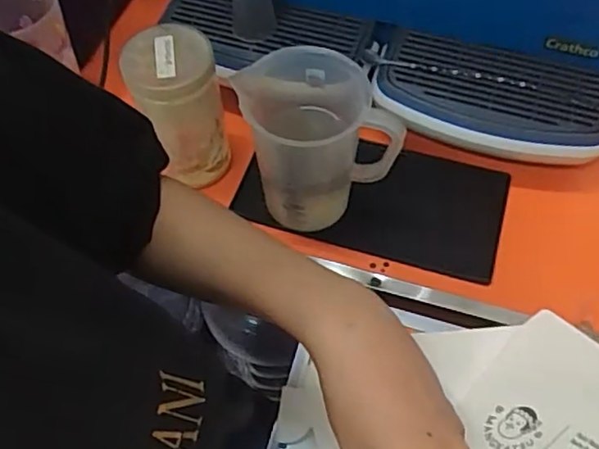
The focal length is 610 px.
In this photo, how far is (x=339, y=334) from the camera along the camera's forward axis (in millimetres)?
308

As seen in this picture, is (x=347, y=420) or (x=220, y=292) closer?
(x=347, y=420)

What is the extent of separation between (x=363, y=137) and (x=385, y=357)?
1.484 feet

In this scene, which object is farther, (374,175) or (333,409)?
(374,175)

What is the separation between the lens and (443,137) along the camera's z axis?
68.3cm

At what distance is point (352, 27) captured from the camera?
2.297 feet

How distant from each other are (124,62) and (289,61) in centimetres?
15.9

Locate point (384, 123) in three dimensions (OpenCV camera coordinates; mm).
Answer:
(77, -91, 549)

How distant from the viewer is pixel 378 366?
1.002 ft

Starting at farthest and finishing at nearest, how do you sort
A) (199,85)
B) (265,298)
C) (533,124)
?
(533,124)
(199,85)
(265,298)

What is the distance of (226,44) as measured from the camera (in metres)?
0.704

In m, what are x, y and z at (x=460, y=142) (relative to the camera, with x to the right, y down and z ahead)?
(0.180, -0.091, 0.679)

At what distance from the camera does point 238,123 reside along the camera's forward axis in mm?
744

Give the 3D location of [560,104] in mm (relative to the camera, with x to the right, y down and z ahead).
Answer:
(276, -127, 644)

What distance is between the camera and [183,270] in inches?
15.27

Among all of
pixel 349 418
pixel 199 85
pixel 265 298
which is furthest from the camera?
pixel 199 85

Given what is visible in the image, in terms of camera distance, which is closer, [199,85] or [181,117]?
[199,85]

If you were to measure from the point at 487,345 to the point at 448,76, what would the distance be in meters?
0.406

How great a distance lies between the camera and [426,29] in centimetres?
73.9

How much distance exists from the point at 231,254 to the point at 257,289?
31 mm

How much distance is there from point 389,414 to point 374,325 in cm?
4.4

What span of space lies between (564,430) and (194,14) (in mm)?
575

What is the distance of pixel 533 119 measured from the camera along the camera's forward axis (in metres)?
0.645
